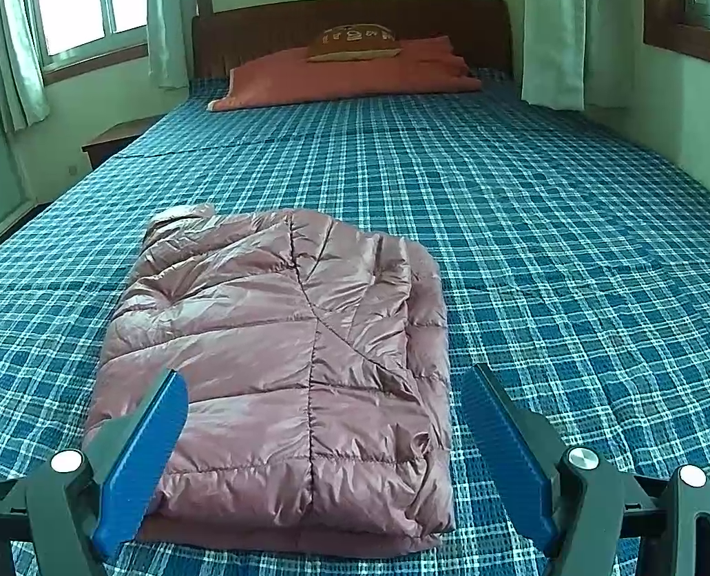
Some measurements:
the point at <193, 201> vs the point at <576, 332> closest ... The point at <576, 332>
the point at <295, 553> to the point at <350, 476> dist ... 2.9 inches
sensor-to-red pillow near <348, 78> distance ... 54.6 inches
